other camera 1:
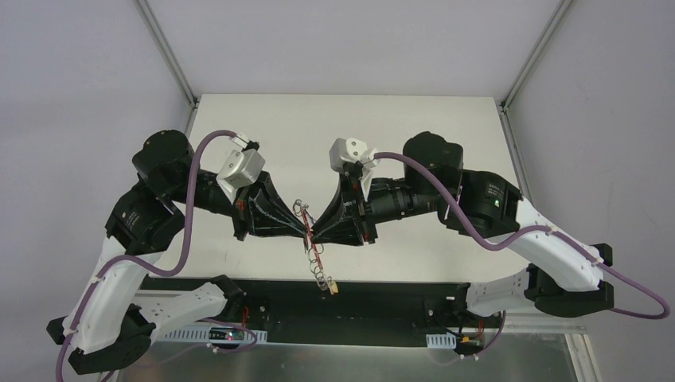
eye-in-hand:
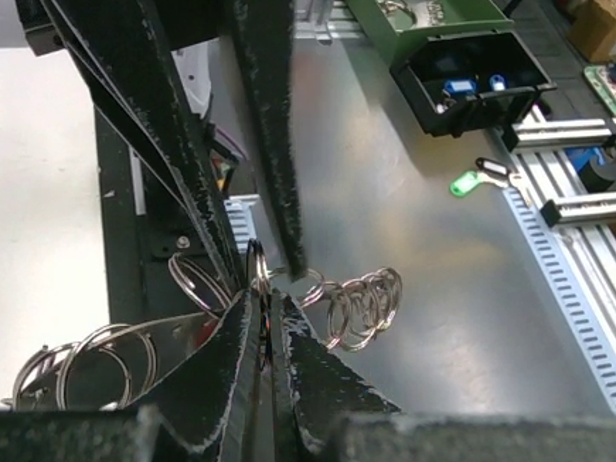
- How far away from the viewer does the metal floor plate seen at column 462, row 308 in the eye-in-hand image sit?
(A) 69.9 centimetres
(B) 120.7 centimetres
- A
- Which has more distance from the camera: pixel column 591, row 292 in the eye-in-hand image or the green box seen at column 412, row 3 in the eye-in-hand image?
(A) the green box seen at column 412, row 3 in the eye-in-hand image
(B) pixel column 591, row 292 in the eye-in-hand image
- A
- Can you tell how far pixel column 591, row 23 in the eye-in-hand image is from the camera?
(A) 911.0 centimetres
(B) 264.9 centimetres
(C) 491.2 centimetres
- B
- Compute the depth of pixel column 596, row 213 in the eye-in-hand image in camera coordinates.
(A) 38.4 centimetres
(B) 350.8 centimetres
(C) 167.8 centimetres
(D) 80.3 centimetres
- D
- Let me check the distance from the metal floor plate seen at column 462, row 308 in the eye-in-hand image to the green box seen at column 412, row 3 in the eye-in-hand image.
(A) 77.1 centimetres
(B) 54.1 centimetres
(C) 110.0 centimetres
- B
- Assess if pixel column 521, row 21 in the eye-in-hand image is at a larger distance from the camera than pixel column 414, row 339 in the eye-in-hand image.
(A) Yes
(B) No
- A
